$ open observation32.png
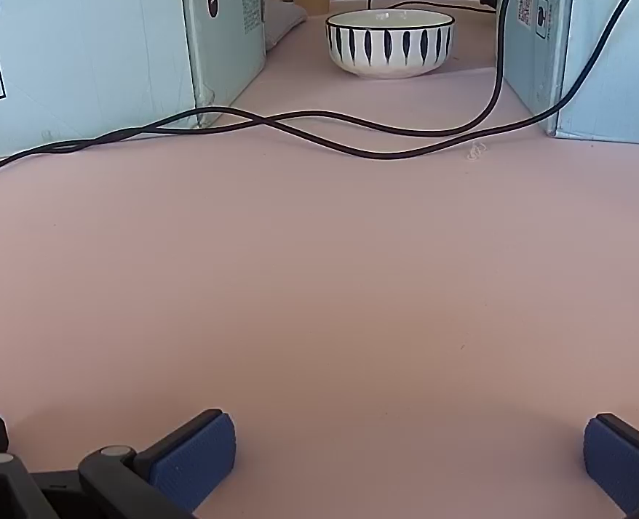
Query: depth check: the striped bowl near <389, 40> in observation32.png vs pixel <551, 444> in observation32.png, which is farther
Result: striped bowl near <389, 40> in observation32.png
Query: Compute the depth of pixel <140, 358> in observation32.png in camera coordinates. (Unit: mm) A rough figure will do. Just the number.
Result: 187
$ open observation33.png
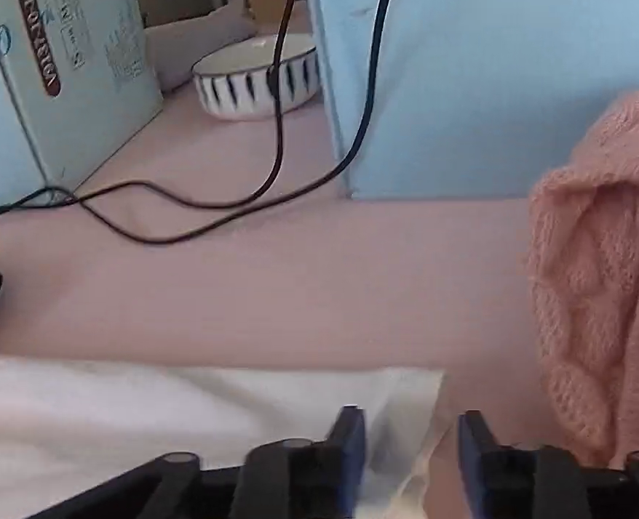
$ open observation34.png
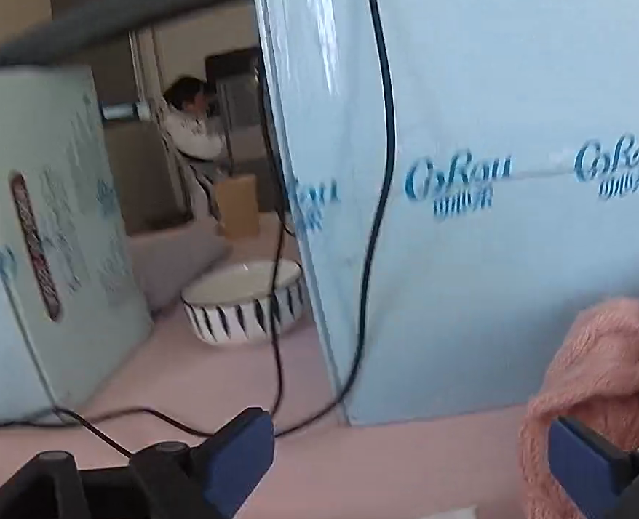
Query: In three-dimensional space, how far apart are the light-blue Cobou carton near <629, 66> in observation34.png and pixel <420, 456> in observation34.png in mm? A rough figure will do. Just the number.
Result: 228
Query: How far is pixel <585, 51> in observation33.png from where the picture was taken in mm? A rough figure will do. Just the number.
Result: 212
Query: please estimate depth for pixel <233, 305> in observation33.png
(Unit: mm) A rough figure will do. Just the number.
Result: 247
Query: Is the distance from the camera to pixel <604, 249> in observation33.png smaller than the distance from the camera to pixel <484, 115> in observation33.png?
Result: yes
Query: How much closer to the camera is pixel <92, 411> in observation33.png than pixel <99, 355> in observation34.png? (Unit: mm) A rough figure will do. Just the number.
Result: 240
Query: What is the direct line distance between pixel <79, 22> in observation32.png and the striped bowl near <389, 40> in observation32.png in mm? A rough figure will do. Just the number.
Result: 235
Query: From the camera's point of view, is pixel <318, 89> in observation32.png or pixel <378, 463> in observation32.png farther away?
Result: pixel <318, 89> in observation32.png
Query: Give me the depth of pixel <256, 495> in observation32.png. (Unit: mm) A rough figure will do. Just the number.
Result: 138
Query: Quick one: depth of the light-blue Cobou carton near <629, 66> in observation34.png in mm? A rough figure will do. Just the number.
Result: 222
